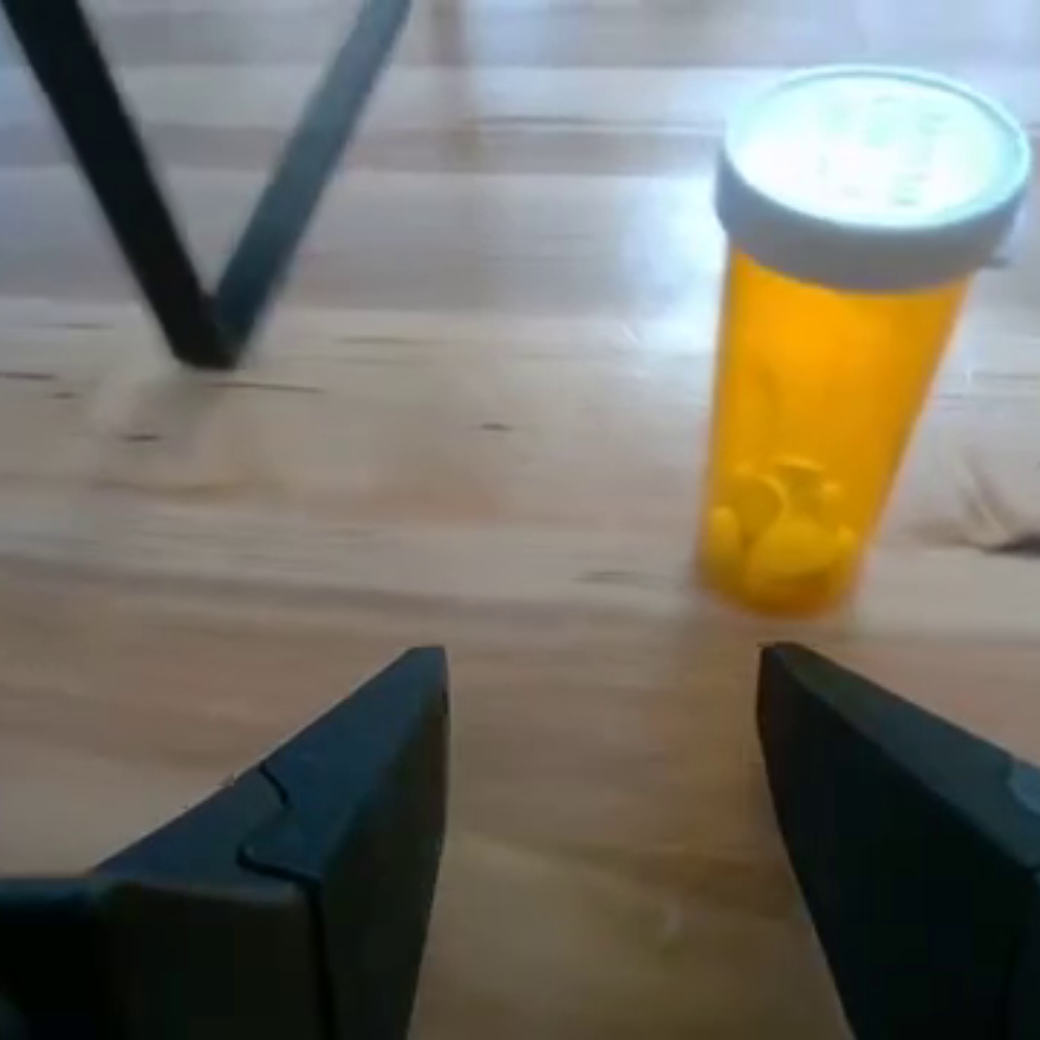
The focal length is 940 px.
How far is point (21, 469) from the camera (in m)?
0.152
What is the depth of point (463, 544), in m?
0.136
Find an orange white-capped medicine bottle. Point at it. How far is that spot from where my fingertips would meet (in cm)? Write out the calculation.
Where the fingertips would meet: pixel (618, 680), depth ≈ 10.9 cm
Orange white-capped medicine bottle: pixel (873, 171), depth ≈ 7.7 cm
Forward = object depth - fingertip depth = 7.7 - 10.9 = -3.2 cm
Right of the fingertips ≈ 1.8 cm
Down from the fingertips ≈ -4.7 cm
Straight-line distance = √(forward² + right² + down²) = √((-3.2)² + 1.8² + (-4.7)²) = 6.0 cm
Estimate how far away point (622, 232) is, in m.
0.180
